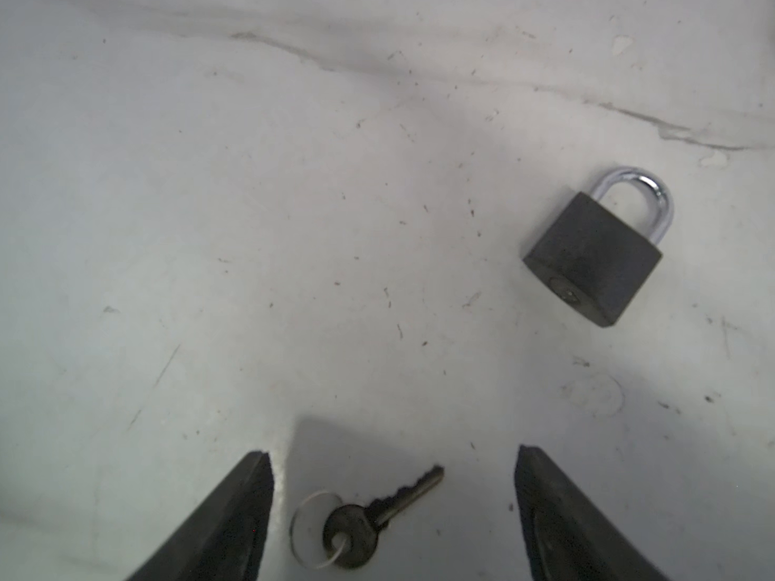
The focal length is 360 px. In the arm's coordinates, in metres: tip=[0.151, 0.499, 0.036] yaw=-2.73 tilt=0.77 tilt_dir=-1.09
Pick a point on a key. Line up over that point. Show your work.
Key: pixel (355, 521)
Spot straight below the gripper: (390, 456)
Offset right in the picture ≈ -0.010 m
Offset up in the picture ≈ -0.016 m
Picture right, in the arm's axes = (cos(yaw), sin(yaw)) = (cos(-2.73), sin(-2.73)) = (-0.916, -0.400)
Picture up, in the arm's axes = (-sin(yaw), cos(yaw)) = (0.400, -0.916)
Move = offset right × picture right + offset up × picture up = -0.010 × (-0.916, -0.400) + (-0.016) × (0.400, -0.916) = (0.003, 0.019) m
New position = tip + move = (0.151, 0.499) + (0.003, 0.019) = (0.154, 0.518) m
Length of the move = √(0.003² + 0.019²) = 0.019 m
Lined up already (within 0.02 m)? 0.019 < 0.02, so yes
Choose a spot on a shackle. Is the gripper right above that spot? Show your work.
Shackle: pixel (626, 174)
Spot straight below the gripper: (390, 456)
Offset right in the picture ≈ 0.086 m
Offset up in the picture ≈ 0.086 m
Picture right, in the arm's axes = (cos(yaw), sin(yaw)) = (cos(-2.73), sin(-2.73)) = (-0.916, -0.400)
Picture up, in the arm's axes = (-sin(yaw), cos(yaw)) = (0.400, -0.916)
Move = offset right × picture right + offset up × picture up = 0.086 × (-0.916, -0.400) + 0.086 × (0.400, -0.916) = (-0.044, -0.113) m
New position = tip + move = (0.151, 0.499) + (-0.044, -0.113) = (0.107, 0.386) m
Length of the move = √((-0.044)² + (-0.113)²) = 0.121 m
Lined up (within 0.02 m)? 0.121 ≥ 0.02, so no
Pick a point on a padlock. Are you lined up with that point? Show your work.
Padlock: pixel (591, 258)
Spot straight below the gripper: (390, 456)
Offset right in the picture ≈ 0.063 m
Offset up in the picture ≈ 0.054 m
Picture right, in the arm's axes = (cos(yaw), sin(yaw)) = (cos(-2.73), sin(-2.73)) = (-0.916, -0.400)
Picture up, in the arm's axes = (-sin(yaw), cos(yaw)) = (0.400, -0.916)
Move = offset right × picture right + offset up × picture up = 0.063 × (-0.916, -0.400) + 0.054 × (0.400, -0.916) = (-0.036, -0.075) m
New position = tip + move = (0.151, 0.499) + (-0.036, -0.075) = (0.115, 0.424) m
Length of the move = √((-0.036)² + (-0.075)²) = 0.083 m
Lined up (within 0.02 m)? 0.083 ≥ 0.02, so no
